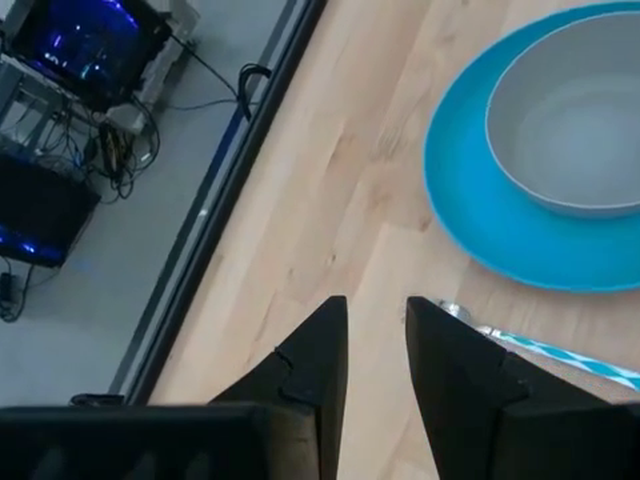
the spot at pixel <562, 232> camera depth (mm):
328
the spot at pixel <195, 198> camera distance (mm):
1969
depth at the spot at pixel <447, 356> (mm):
75
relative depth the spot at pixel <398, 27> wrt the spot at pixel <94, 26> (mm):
-1525
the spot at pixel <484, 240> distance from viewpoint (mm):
348
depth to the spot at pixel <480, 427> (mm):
63
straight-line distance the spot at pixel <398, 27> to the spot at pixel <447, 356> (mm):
510
